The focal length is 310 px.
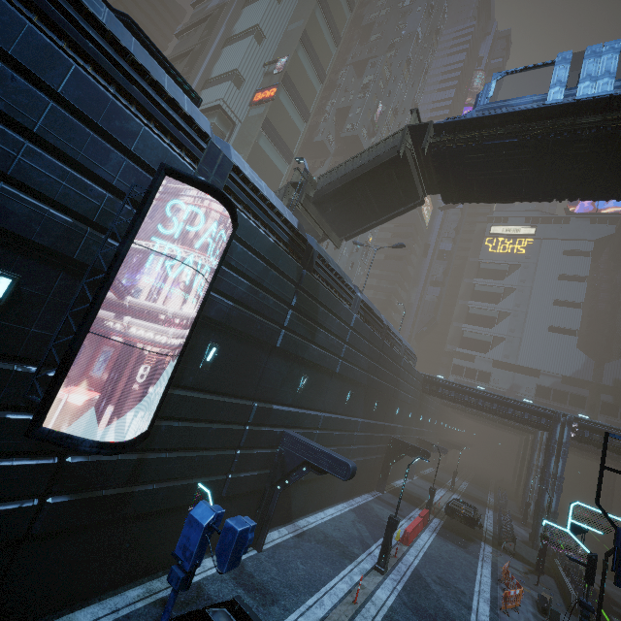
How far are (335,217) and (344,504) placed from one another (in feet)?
65.5

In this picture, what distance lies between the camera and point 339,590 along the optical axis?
41.3ft

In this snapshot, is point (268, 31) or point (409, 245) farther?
point (409, 245)

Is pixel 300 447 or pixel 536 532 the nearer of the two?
pixel 300 447

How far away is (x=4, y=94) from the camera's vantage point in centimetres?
547

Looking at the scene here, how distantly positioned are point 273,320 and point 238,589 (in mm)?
9477

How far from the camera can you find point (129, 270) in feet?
25.2

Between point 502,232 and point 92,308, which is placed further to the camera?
point 502,232

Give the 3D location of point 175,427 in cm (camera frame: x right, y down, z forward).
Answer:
(-416, 359, 953)

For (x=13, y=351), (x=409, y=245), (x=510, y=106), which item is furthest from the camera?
(x=409, y=245)

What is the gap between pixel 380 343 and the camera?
2275cm

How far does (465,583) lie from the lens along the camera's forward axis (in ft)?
55.1

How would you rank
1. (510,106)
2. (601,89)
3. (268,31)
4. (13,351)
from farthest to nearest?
(268,31) → (510,106) → (601,89) → (13,351)

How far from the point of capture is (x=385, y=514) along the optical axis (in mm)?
22875

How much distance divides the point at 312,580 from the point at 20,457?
1169cm

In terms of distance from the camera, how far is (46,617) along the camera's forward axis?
7.69m

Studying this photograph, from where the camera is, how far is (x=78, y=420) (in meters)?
7.36

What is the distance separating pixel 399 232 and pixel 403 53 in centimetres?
3204

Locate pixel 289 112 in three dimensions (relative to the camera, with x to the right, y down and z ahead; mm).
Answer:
(-2339, -22247, 34812)

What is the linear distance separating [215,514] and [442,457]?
70936 millimetres

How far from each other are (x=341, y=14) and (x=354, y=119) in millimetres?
11757

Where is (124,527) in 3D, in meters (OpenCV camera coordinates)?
(-5.37, 6.26, 8.97)

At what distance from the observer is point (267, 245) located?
1145 centimetres
